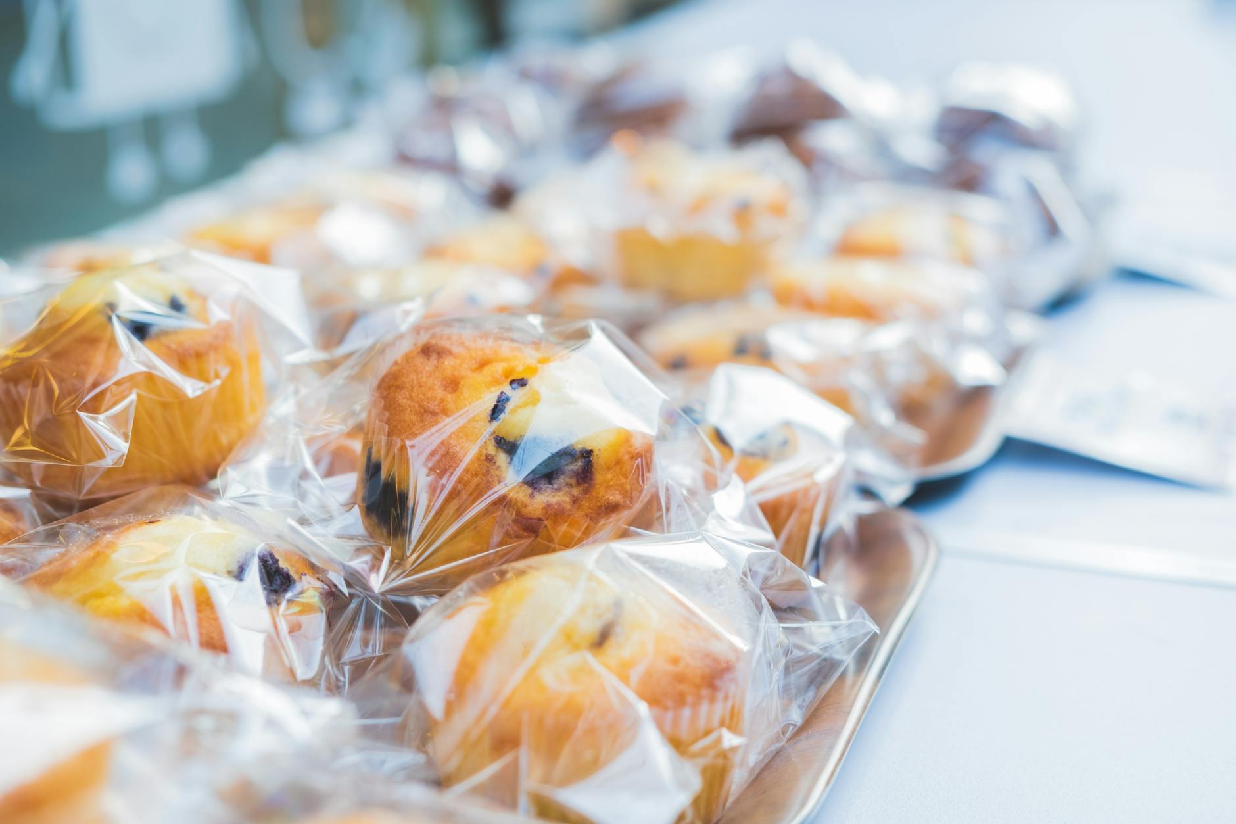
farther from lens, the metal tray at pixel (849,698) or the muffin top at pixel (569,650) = metal tray
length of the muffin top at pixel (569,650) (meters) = 0.068
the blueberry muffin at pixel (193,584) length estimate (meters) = 0.060
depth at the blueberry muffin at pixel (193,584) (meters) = 0.294
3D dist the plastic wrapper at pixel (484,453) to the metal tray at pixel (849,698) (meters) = 0.107
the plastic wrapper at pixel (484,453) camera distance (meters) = 0.320
